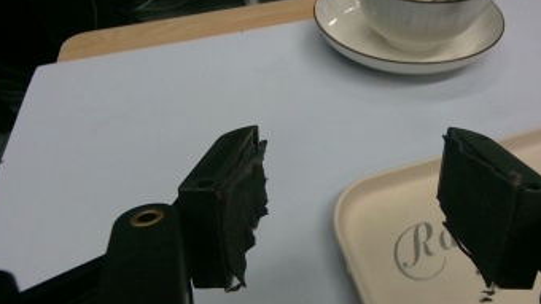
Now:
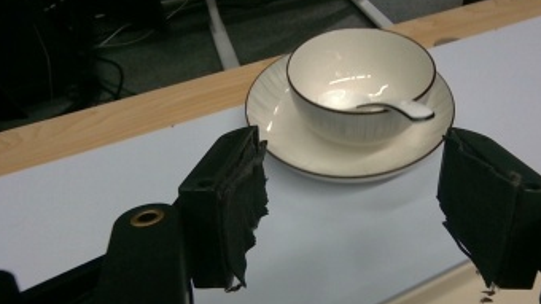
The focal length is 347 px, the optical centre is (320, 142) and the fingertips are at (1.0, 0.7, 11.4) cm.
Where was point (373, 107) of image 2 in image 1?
out of view
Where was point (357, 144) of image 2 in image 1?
[415, 44]
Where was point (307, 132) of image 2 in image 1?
[370, 37]
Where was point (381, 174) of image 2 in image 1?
[438, 66]
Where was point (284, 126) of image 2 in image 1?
[344, 34]
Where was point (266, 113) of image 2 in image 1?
[330, 22]
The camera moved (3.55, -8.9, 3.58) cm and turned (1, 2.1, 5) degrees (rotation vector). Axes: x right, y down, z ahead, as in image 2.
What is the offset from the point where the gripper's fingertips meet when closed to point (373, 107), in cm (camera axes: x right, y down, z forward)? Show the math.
In image 1: out of view, so can't triangulate
Depth ≈ 23.6 cm
Right of the camera = (x − centre x) × depth / focal length = (373 − 320) × 23.6 / 347 = 3.6 cm
Down from the camera = (y − centre y) × depth / focal length = (107 − 142) × 23.6 / 347 = -2.4 cm
From the fingertips = (right, down, depth) − fingertips = (3.6, -2.4, 23.6) − (1.0, 0.7, 11.4) = (2.6, -3.1, 12.2) cm
Between the fingers? no
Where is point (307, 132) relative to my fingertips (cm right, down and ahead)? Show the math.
In image 1: (370, 37)
Lens distortion: small
Without the rotation = (370, 37) rotated by (-1, -2.1, -5) degrees = (348, 41)
Disparity in y = 41 − 132 = -91 px
Pixels from centre = 41 − 142 = -101 px
Depth = (focal length × move down − pixels from centre × move ahead) / disparity = (347 × (-8.9) − (-101) × 3.58) / (-91) = (-3088.3 − (-361.58)) / (-91) = -2726.72 / (-91) = 30.0 cm
Right of the camera = (x − centre x) × depth / focal length = (307 − 320) × 30.0 / 347 = -1.1 cm
Down from the camera = (y − centre y) × depth / focal length = (132 − 142) × 30.0 / 347 = -0.9 cm
From the fingertips = (right, down, depth) − fingertips = (-1.1, -0.9, 30.0) − (1.0, 0.7, 11.4) = (-2.1, -1.6, 18.6) cm
Between the fingers? no
